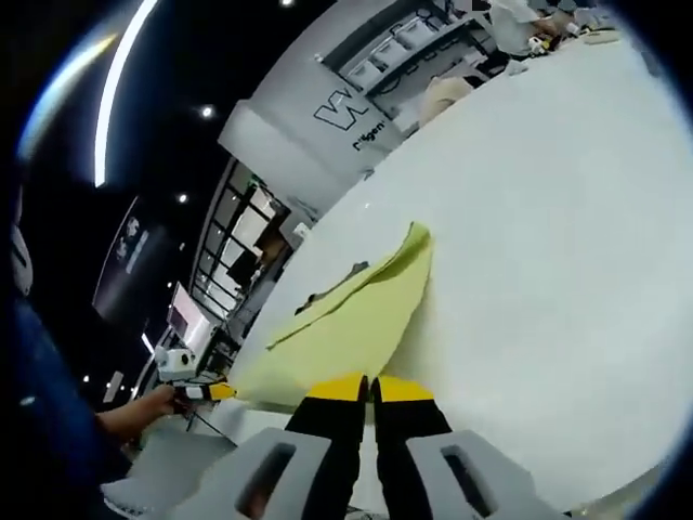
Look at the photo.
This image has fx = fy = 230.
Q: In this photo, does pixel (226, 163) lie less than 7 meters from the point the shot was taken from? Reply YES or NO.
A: YES
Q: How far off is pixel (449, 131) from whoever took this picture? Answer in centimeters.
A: Around 49.7 centimeters.
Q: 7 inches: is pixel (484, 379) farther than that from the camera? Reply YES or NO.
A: NO
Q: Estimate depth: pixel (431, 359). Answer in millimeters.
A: Estimated at 145 millimeters.
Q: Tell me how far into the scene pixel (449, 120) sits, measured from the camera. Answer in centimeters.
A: Looks like 59.1 centimeters.
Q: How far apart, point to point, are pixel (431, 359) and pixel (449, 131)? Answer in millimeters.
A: The distance is about 592 millimeters.
